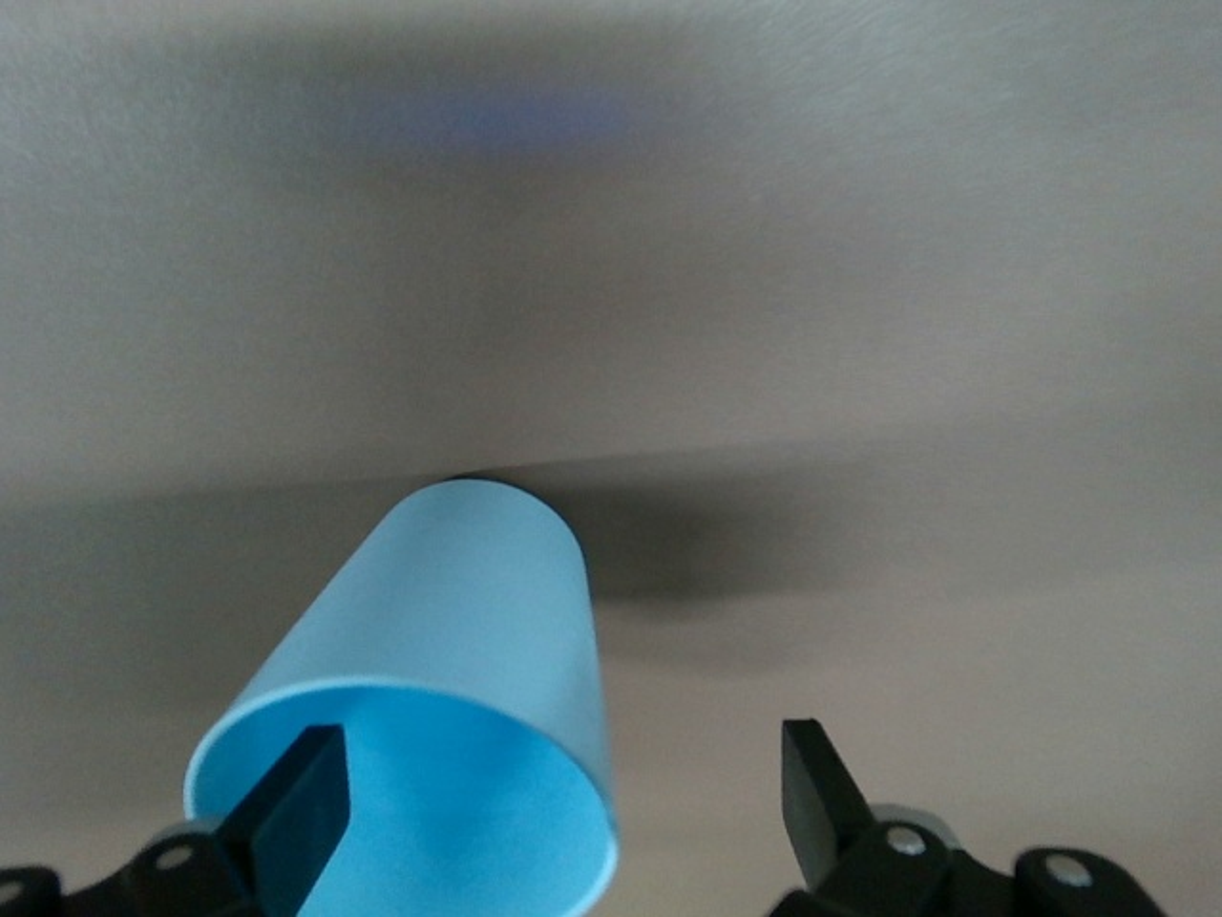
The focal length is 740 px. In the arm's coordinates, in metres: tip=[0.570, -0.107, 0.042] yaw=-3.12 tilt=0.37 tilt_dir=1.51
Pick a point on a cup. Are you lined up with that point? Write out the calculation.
Cup: at (461, 595)
Where the gripper would land: (567, 730)
Error right in the image ≈ -0.019 m
Error up in the image ≈ 0.039 m
Image right, in the arm's axes = (cos(yaw), sin(yaw)) = (cos(-3.12), sin(-3.12)) = (-1.000, -0.022)
Image up, in the arm's axes = (-sin(yaw), cos(yaw)) = (0.022, -1.000)
Move = error right · image right + error up · image up = -0.019 · (-1.000, -0.022) + 0.039 · (0.022, -1.000) = (0.020, -0.039) m
New position = tip + move = (0.570, -0.107) + (0.020, -0.039) = (0.590, -0.146) m
Distance to move = √(0.020² + (-0.039)²) = 0.044 m
Lined up (within 0.02 m)? 0.044 ≥ 0.02, so no
